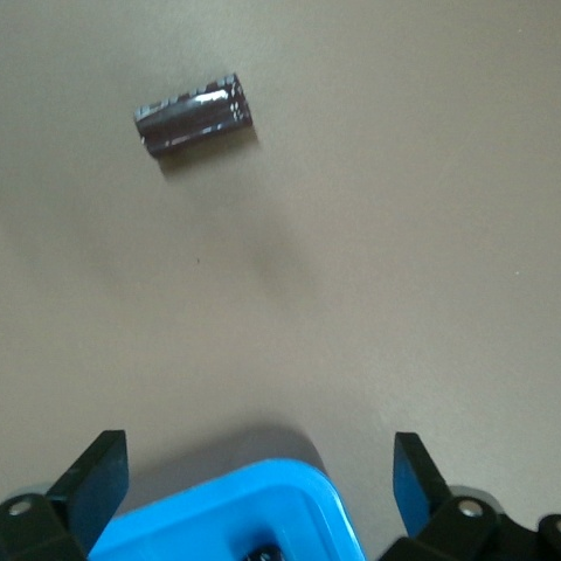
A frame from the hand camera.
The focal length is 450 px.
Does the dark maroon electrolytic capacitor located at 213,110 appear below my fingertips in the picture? no
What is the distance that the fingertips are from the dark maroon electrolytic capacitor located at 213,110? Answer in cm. 17.8 centimetres
